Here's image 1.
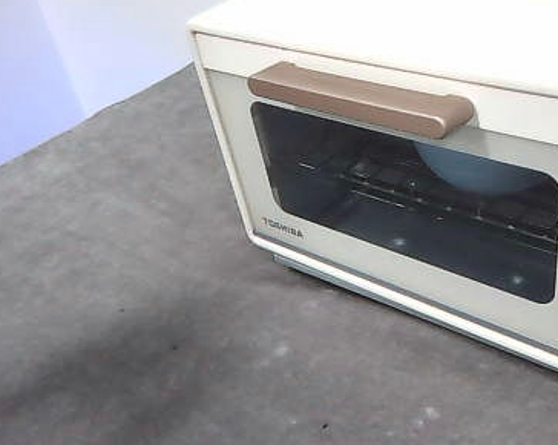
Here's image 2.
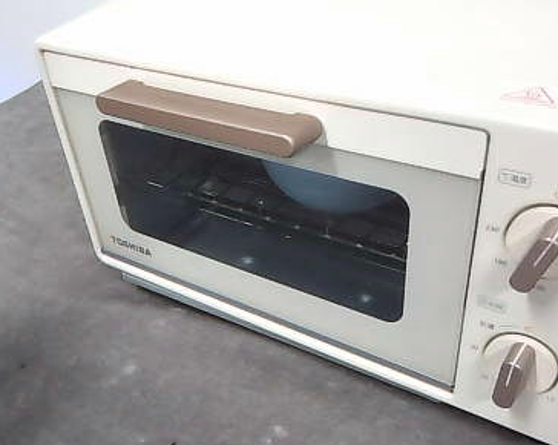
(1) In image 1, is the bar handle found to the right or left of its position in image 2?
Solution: Right.
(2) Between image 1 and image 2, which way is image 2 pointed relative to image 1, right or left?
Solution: Right.
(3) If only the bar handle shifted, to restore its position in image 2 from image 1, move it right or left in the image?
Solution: Left.
